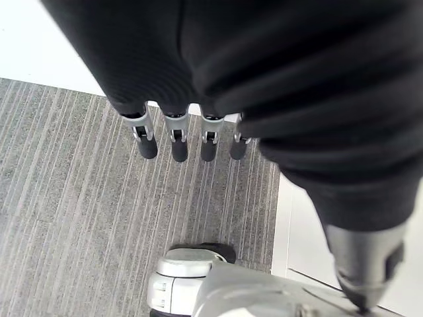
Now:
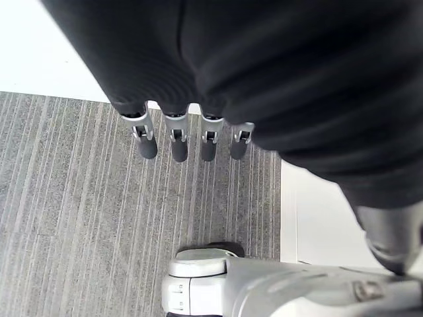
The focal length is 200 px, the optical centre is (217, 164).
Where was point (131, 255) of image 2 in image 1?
[124, 248]
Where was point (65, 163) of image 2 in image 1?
[69, 153]
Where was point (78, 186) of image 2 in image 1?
[80, 176]
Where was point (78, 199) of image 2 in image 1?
[79, 189]
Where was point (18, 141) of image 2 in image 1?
[27, 129]
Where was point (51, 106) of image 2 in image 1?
[62, 98]
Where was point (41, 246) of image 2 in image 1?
[39, 231]
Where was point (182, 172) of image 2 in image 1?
[182, 171]
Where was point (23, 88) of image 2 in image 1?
[36, 79]
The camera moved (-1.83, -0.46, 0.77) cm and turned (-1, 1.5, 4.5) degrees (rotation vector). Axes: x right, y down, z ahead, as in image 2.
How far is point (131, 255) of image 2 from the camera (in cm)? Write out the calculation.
In image 1: (124, 248)
Lens distortion: small
Corrected for the turn = (124, 248) rotated by (1, -1.5, -4.5) degrees = (125, 252)
Disparity in x = 125 − 131 = -6 px, too small to triangulate
Depth ≈ 52.8 cm
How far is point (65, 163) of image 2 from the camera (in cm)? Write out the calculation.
In image 1: (69, 153)
Lens distortion: small
Corrected for the turn = (69, 153) rotated by (1, -1.5, -4.5) degrees = (60, 161)
Disparity in x = 60 − 65 = -5 px, too small to triangulate
Depth ≈ 55.4 cm
